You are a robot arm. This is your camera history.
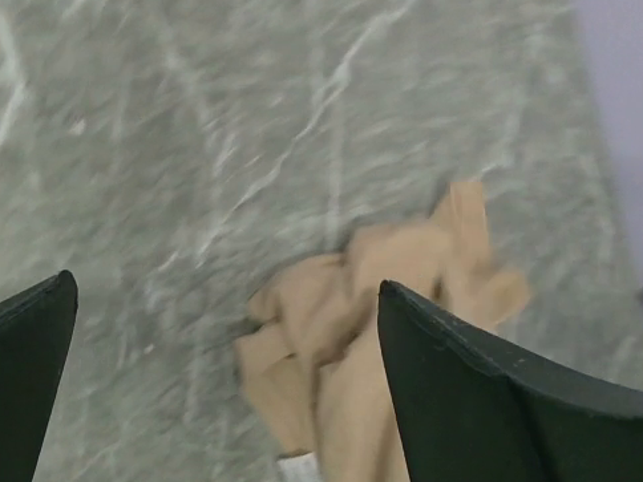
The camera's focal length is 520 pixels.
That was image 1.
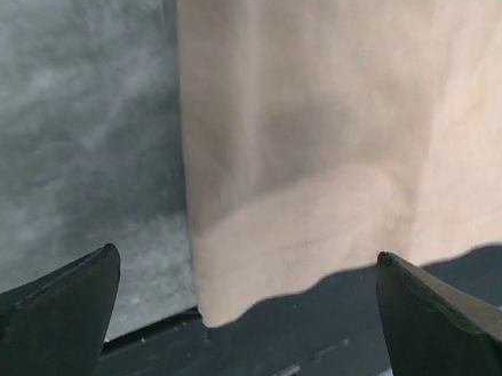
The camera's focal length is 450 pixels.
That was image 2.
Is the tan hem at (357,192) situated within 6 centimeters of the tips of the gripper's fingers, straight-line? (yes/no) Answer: no
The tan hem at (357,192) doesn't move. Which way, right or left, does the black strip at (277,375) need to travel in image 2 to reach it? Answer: right
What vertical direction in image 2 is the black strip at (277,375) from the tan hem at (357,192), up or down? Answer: down
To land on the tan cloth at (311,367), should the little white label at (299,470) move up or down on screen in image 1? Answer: up
